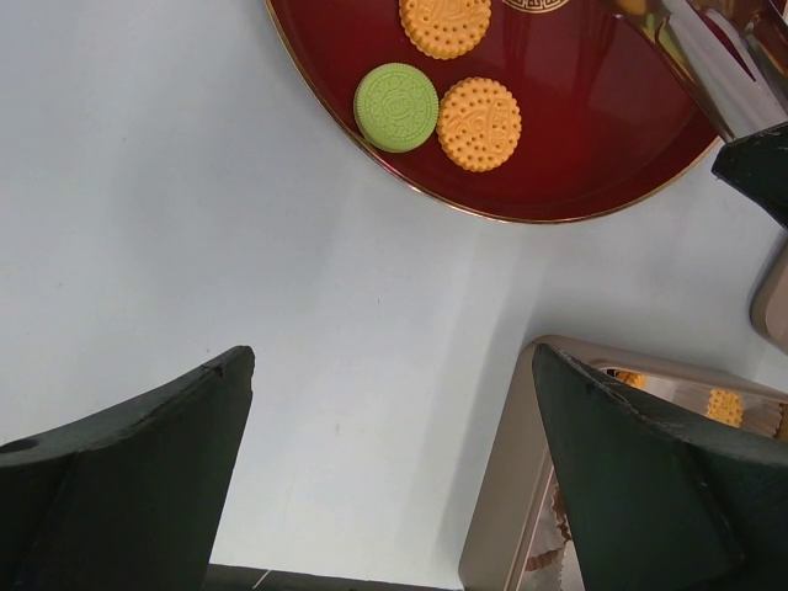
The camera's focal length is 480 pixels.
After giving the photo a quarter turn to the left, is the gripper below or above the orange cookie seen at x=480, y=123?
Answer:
below
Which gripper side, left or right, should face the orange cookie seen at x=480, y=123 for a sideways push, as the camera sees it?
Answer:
right
